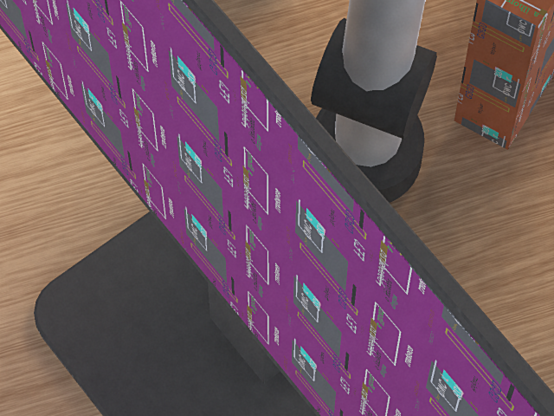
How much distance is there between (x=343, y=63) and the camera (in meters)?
1.27

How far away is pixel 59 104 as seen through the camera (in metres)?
1.42

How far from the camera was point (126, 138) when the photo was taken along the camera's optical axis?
1.19m

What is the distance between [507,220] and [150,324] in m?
0.24

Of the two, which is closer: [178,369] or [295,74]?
[178,369]

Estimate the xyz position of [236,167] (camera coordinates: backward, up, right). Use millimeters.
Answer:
(-1018, 19, -19)

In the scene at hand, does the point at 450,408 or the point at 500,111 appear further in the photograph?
the point at 500,111

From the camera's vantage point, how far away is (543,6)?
1.25 metres

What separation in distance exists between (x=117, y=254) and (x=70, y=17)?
27.5cm

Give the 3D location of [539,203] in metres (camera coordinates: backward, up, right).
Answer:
(-1.389, 0.003, 0.171)

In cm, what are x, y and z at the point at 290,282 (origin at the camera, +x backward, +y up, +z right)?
(-106.8, -3.7, 0.7)

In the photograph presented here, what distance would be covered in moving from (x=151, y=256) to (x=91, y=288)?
0.141 ft

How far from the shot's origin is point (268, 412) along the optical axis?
1325 mm

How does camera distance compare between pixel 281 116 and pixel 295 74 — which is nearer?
pixel 281 116

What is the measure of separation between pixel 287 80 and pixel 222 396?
227 millimetres

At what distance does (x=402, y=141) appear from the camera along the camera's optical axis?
1.37 m

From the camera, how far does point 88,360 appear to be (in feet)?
4.39

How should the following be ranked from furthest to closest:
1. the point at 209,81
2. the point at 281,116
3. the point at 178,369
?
the point at 178,369 → the point at 209,81 → the point at 281,116

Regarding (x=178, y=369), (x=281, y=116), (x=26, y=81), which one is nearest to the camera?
(x=281, y=116)

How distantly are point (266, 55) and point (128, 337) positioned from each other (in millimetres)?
221

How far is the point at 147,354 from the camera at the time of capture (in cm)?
133.9

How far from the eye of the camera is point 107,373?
4.377 feet

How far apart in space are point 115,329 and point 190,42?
0.42m
